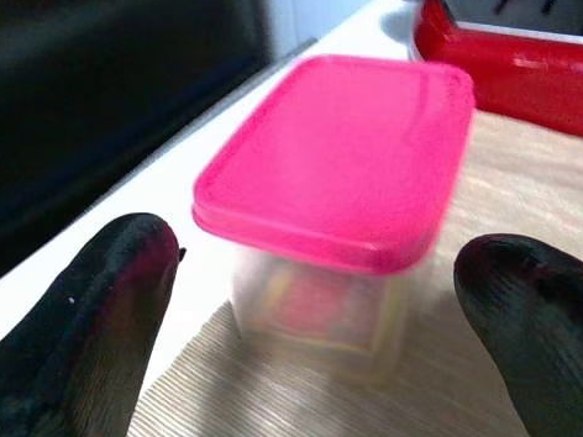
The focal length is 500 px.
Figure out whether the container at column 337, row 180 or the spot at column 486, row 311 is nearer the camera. I'd say the spot at column 486, row 311.
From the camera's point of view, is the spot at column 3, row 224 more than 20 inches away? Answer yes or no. No
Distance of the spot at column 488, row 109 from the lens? The spot at column 488, row 109 sits about 10.1 inches away.
